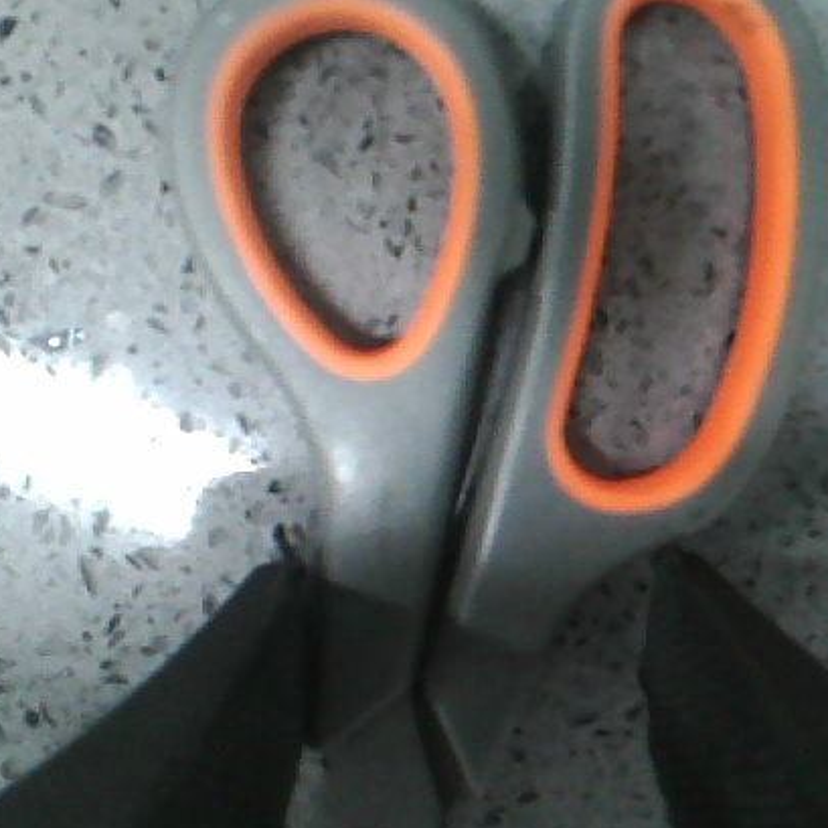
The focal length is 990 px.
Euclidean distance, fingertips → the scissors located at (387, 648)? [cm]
1.2 centimetres.
